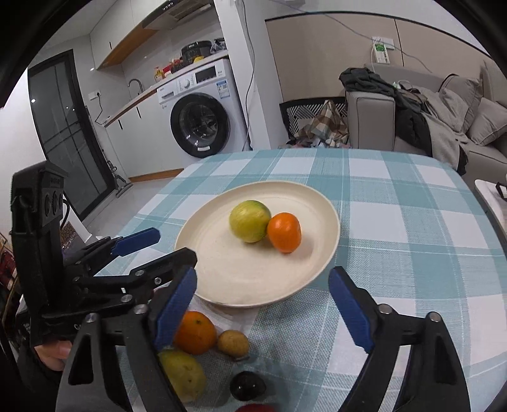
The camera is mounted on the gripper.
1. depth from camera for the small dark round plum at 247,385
It's roughly 0.099 m from the lens.
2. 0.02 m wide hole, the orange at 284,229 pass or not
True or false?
False
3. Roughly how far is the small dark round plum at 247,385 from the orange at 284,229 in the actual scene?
That's roughly 0.141 m.
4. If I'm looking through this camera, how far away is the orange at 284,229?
Somewhere near 0.186 m.
